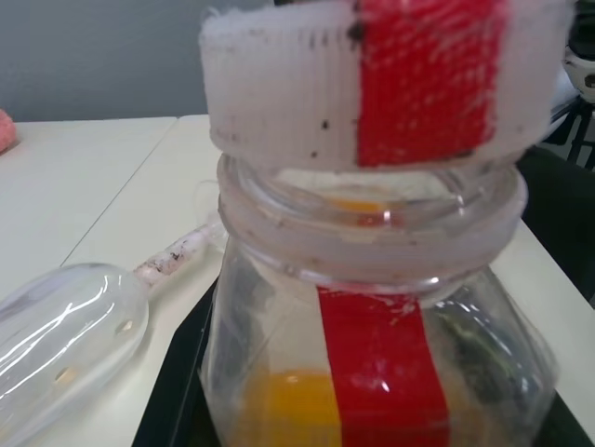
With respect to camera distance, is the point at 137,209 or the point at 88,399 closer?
the point at 88,399

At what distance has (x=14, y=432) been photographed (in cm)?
16.8

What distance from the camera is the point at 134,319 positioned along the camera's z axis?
0.675ft

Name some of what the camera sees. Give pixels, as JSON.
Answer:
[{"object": "wine glass", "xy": [65, 326]}]

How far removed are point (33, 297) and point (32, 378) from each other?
0.126ft

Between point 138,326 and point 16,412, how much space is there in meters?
0.06

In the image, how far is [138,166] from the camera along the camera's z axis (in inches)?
17.05

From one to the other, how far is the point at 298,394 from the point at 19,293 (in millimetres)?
183

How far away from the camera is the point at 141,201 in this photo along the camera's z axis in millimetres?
365

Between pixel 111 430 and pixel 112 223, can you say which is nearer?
pixel 111 430

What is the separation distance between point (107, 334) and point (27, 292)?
44 millimetres

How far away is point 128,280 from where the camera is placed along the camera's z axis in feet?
0.68

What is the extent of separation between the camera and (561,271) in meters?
0.26

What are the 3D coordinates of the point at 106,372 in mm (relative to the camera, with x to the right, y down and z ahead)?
(-103, 79, 195)

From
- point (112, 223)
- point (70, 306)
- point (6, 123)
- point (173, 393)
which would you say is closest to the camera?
point (173, 393)

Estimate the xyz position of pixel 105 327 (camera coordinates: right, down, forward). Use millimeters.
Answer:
(-102, 53, 193)

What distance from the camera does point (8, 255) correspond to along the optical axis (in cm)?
31.1

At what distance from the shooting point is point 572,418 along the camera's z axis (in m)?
0.06
